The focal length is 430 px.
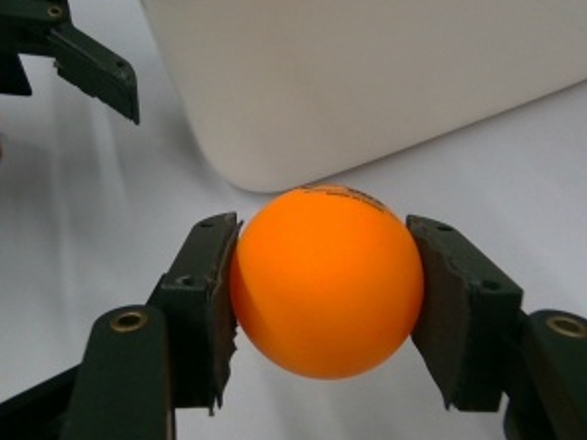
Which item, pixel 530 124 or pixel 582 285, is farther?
pixel 530 124

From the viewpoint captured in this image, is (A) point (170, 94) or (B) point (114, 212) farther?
(A) point (170, 94)

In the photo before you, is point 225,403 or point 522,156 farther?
point 522,156

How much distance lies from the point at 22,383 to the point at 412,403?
0.478ft

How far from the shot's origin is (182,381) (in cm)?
6.4

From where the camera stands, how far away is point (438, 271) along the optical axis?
0.074 metres

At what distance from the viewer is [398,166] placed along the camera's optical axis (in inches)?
8.46

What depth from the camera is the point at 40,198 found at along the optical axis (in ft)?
0.708

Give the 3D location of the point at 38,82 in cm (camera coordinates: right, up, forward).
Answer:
(-16.6, 9.0, 27.4)

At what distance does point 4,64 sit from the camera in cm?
18.0

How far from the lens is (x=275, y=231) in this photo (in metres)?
0.070

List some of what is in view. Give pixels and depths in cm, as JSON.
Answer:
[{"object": "orange ball", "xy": [325, 279], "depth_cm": 6.6}]

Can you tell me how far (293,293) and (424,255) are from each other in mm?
27

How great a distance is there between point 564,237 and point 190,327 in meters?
0.180

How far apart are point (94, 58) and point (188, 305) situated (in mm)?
132

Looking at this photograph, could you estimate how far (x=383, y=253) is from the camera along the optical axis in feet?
0.228

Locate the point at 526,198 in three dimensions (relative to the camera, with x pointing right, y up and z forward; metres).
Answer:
(0.106, 0.010, 0.200)

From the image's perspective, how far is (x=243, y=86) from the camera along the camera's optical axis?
6.00 inches
